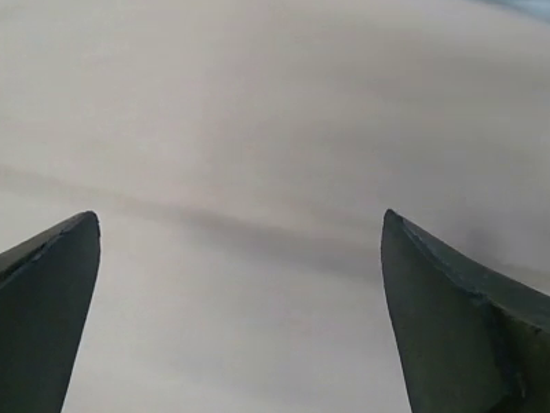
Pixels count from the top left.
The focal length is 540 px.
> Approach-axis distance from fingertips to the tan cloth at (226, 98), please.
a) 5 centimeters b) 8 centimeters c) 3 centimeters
b
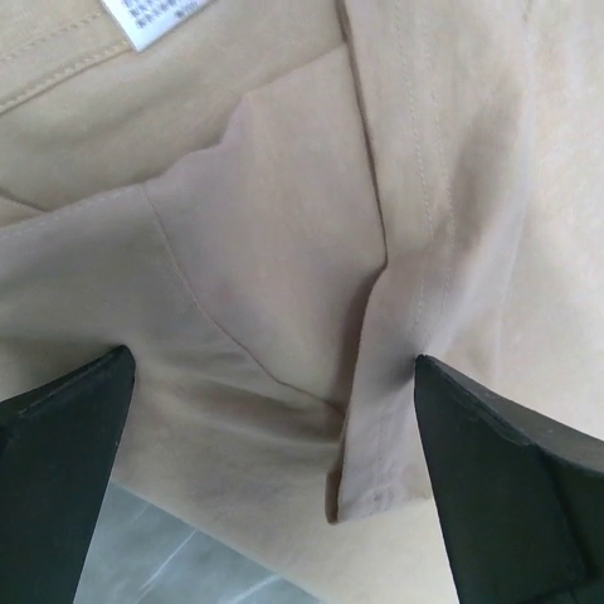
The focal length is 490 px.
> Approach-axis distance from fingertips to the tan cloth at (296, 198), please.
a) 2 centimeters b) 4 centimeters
b
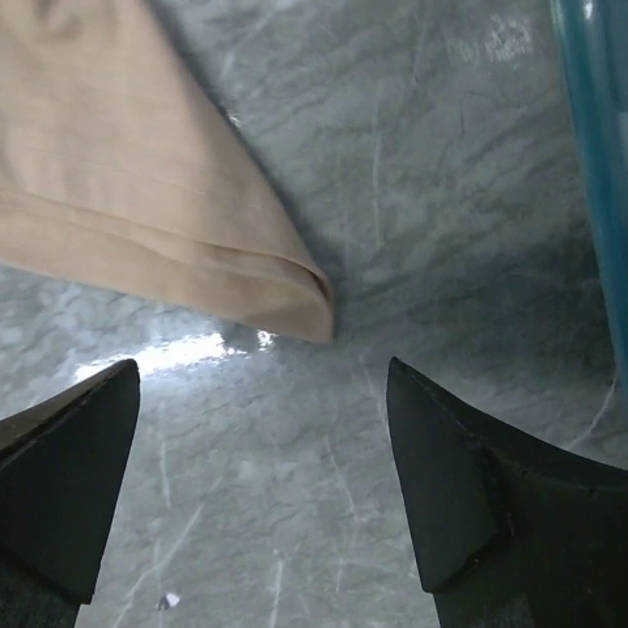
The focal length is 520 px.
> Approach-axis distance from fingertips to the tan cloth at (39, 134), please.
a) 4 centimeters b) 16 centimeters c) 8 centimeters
c
